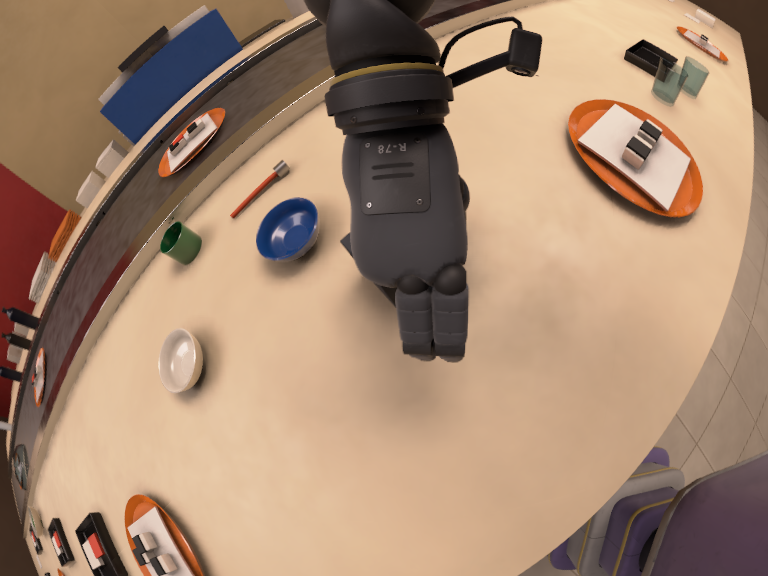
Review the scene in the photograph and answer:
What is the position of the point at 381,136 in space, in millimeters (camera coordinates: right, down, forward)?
(-1, -74, 132)

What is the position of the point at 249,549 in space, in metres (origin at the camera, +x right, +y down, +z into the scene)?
(-0.185, 0.360, 0.266)

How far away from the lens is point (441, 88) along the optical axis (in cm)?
11.1

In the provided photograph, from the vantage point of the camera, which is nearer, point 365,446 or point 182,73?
point 365,446

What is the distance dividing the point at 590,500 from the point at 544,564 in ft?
3.77

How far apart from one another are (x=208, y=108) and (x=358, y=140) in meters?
0.97

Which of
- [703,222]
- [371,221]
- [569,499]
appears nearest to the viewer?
[371,221]

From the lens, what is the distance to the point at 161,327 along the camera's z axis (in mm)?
441

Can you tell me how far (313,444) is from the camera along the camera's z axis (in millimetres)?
306

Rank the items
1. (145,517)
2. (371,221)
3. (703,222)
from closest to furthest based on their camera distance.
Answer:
(371,221), (703,222), (145,517)

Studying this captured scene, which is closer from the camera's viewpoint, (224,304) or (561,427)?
(561,427)

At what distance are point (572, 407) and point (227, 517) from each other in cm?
46.5

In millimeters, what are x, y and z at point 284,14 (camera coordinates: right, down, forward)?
(-724, -1991, 1426)

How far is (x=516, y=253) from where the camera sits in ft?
1.07

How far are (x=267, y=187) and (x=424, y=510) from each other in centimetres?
53.5

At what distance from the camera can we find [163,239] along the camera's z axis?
446mm

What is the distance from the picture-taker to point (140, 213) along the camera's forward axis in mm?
614

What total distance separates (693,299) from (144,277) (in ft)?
3.20

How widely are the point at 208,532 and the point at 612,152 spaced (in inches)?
32.69

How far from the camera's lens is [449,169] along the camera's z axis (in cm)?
13.3

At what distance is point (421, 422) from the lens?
28.8cm

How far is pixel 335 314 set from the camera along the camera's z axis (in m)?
0.36

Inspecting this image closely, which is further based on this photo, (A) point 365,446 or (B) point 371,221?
(A) point 365,446
